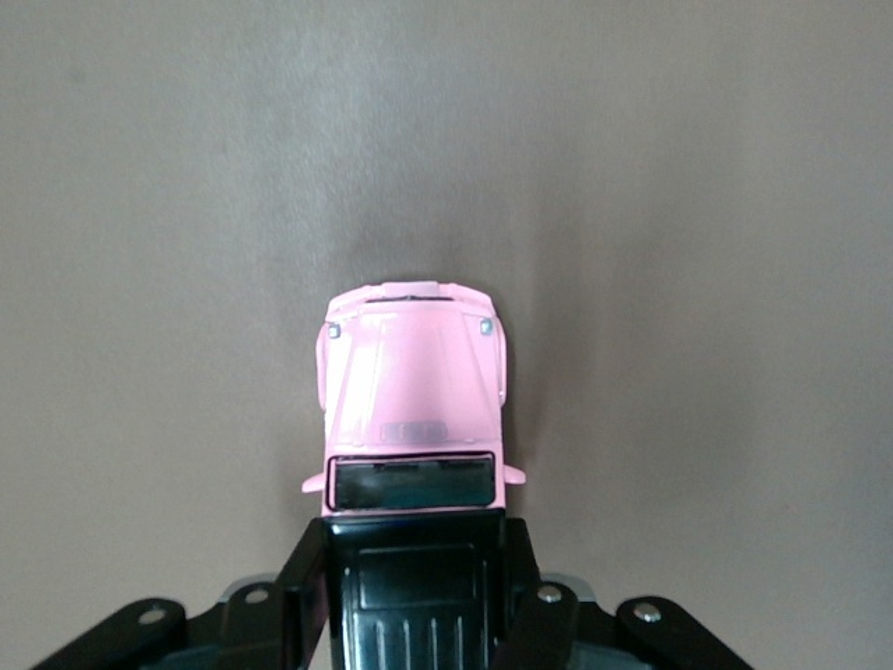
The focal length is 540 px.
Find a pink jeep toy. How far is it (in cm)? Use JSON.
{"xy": [410, 352], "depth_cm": 14.3}
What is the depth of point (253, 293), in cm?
16.2
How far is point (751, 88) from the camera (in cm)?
15.1
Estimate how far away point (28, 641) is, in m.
0.182
